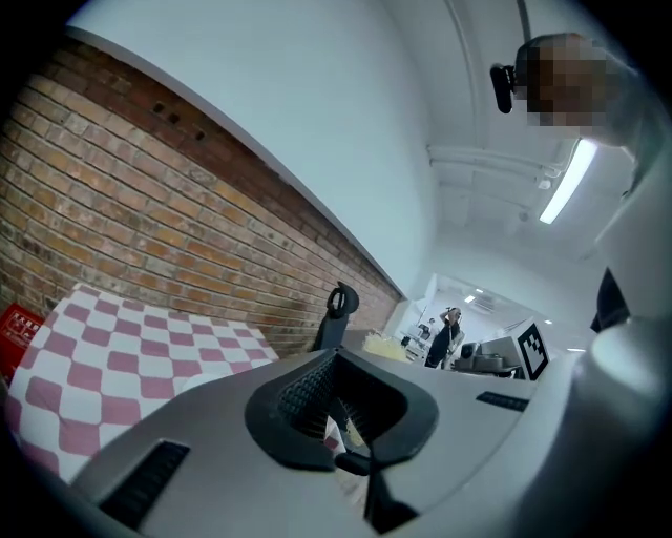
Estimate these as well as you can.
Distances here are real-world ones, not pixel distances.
- dist the point at column 291, row 266 to the point at column 219, row 338: 47.7 cm.
- sensor-to-point at column 471, row 306 distance: 482.7 cm.
- the point at column 425, row 291 z distance from camera: 254.6 cm.
- nearer item, the point at column 219, row 338 vs the point at column 291, row 266: The point at column 219, row 338.
- shallower of the point at column 478, row 309 and the point at column 219, row 273: The point at column 219, row 273.
- distance from the point at column 425, row 291 to the point at column 219, row 273: 288.0 cm.
- the point at column 391, row 221 depth (from camera): 116.6 cm.
